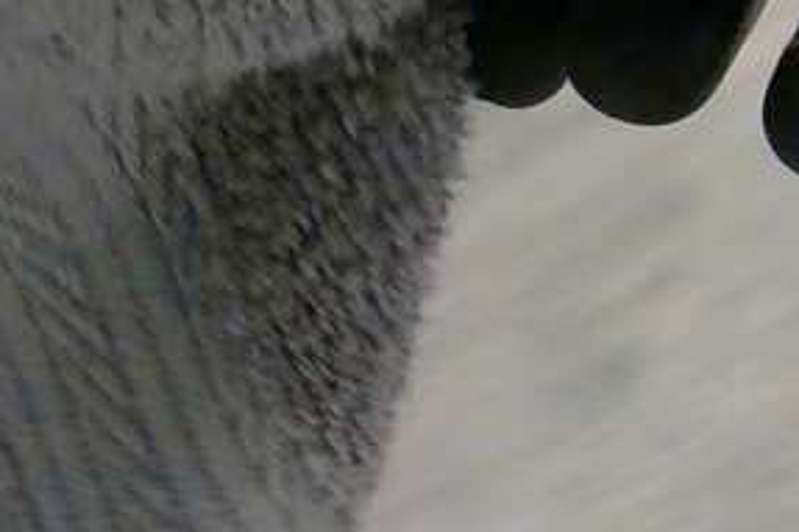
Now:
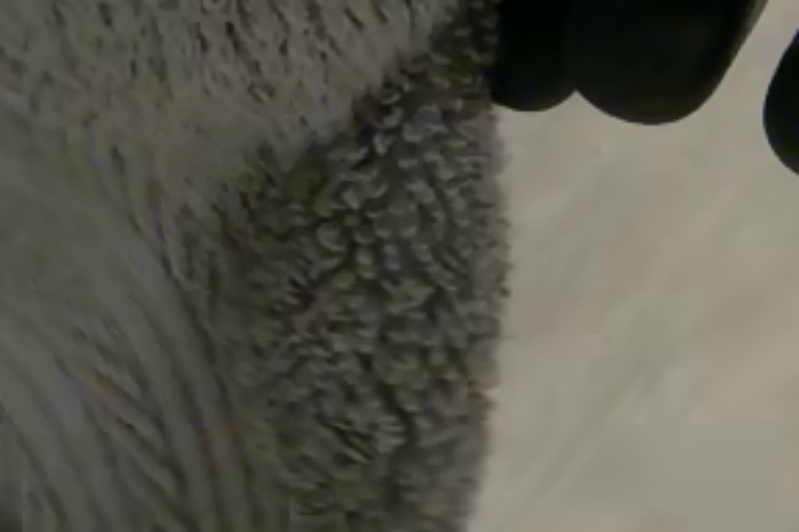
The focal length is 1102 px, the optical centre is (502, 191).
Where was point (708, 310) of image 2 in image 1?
[407, 485]
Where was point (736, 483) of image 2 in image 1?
out of view
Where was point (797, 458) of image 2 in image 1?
out of view
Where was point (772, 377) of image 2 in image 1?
out of view
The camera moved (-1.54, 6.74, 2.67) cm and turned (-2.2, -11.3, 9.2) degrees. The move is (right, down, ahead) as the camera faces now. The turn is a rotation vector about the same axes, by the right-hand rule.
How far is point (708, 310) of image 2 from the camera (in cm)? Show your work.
Match in image 1: (407, 485)
Lens distortion: small
Corrected for the turn = (407, 485) rotated by (2.2, 11.3, -9.2) degrees = (669, 436)
Shift in y = 436 − 310 = 126 px
Pixels from centre = 436 − 191 = 245 px
Depth = (focal length × move down − pixels from centre × move ahead) ÷ shift = (1102 × 6.74 − 245 × 2.67) ÷ 126 = (7427.48 − 654.15) ÷ 126 = 6773.33 ÷ 126 = 53.8 cm
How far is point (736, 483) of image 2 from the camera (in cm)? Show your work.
Match in image 1: out of view, so can't triangulate
Depth ≈ 52.3 cm
